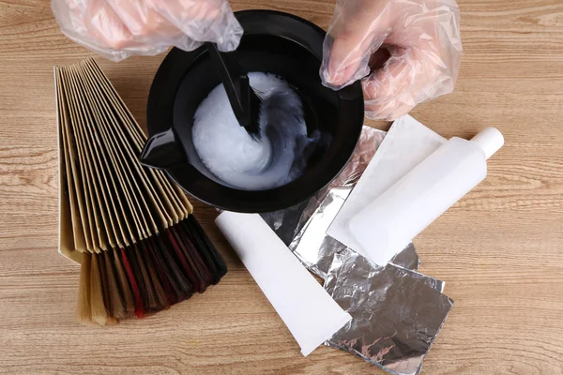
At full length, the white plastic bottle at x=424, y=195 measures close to 13 centimetres.
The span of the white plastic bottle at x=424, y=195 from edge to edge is 4 centimetres.
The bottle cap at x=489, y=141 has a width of 2 centimetres.
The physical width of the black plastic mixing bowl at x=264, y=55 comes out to 14 centimetres.
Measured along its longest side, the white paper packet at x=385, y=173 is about 11 centimetres.
